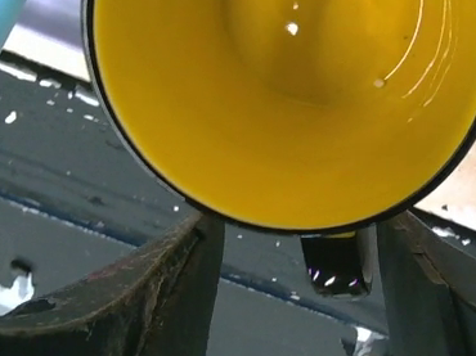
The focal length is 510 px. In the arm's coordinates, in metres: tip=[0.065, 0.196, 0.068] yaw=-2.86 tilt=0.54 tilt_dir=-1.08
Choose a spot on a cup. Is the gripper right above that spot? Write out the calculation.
Cup: pixel (295, 25)
Spot straight below the gripper: (320, 144)
Gap right in the image ≈ -0.004 m
Gap up in the image ≈ 0.052 m
Image right, in the arm's axes = (cos(yaw), sin(yaw)) = (cos(-2.86), sin(-2.86)) = (-0.961, -0.278)
Image up, in the arm's axes = (-sin(yaw), cos(yaw)) = (0.278, -0.961)
Move = gap right × image right + gap up × image up = -0.004 × (-0.961, -0.278) + 0.052 × (0.278, -0.961) = (0.018, -0.049) m
New position = tip + move = (0.065, 0.196) + (0.018, -0.049) = (0.083, 0.147) m
Distance to move = √(0.018² + (-0.049)²) = 0.052 m
Lined up (within 0.02 m)? 0.052 ≥ 0.02, so no
